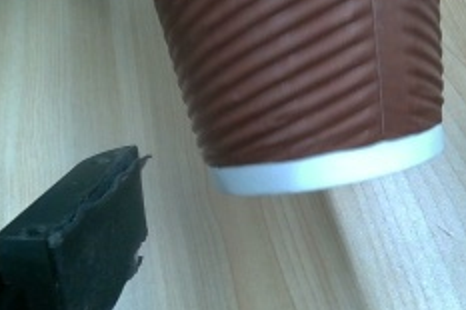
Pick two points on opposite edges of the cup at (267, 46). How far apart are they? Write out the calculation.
Real span: about 5.7 cm
Edges: (171, 51), (439, 39)
Apparent span = sqrt((439 - 171)^2 + (51 - 39)^2) = 268 px
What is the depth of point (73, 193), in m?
0.074
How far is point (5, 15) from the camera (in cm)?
27.0
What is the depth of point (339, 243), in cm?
18.2
